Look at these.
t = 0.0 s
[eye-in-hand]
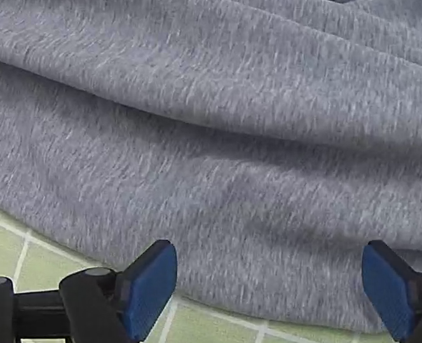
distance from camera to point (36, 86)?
Approx. 218mm.
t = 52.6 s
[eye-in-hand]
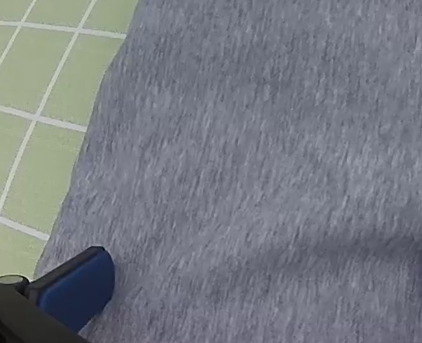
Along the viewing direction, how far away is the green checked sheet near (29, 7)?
Approx. 224mm.
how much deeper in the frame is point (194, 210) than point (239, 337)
Approx. 23mm.
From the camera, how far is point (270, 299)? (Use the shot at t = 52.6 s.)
Approx. 135mm.
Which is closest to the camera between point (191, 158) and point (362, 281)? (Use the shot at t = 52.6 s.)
Point (362, 281).
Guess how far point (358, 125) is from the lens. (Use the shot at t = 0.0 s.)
Approx. 169mm.
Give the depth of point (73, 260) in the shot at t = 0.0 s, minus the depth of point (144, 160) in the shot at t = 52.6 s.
44mm.
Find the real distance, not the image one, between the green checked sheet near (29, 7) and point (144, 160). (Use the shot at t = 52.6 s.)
Approx. 123mm.
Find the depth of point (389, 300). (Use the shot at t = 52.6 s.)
Approx. 130mm.
